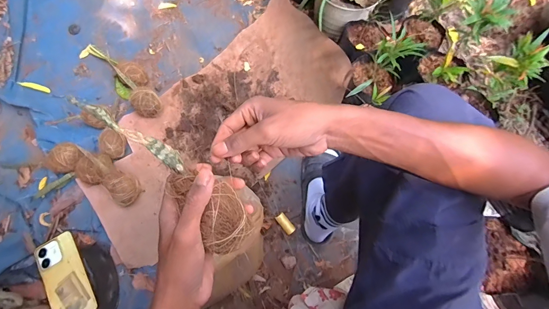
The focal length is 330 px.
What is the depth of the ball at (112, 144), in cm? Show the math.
Opposite edges: (112, 129), (112, 159)
Physical size ≈ 8.0 cm
Size in the image = 159 - 129 = 30 px
Depth = focal length * physical size / size in the image = 330 * 8.0 / 30 = 88.0 cm
